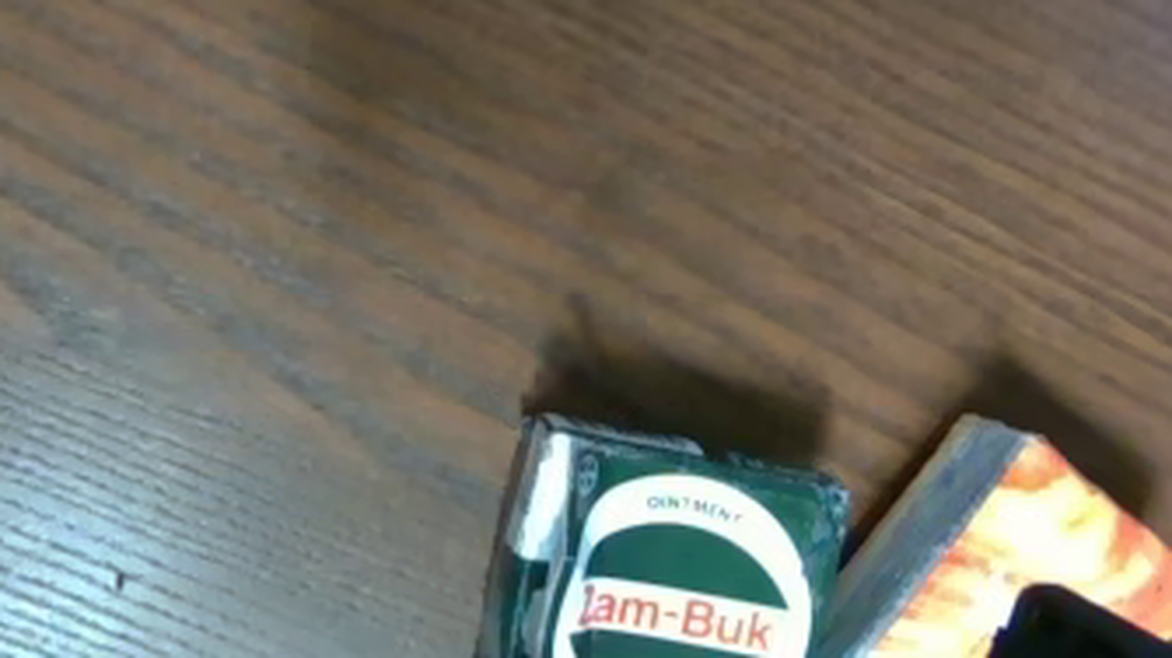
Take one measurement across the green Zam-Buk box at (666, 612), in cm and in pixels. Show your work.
Physical size ≈ 6.2 cm
Opposite edges: (493, 575), (811, 644)
Size in the image = sqrt((811 - 493)^2 + (644 - 575)^2) = 325 px
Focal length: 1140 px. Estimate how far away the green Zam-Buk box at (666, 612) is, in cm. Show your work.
Distance = focal length * physical size / size in the image = 1140 * 6.2 / 325 = 21.7 cm
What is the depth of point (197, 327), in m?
0.234
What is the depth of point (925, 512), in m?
0.232
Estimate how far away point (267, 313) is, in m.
0.235
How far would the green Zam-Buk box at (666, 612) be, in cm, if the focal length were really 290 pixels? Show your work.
Distance = focal length * physical size / size in the image = 290 * 6.2 / 325 = 5.5 cm
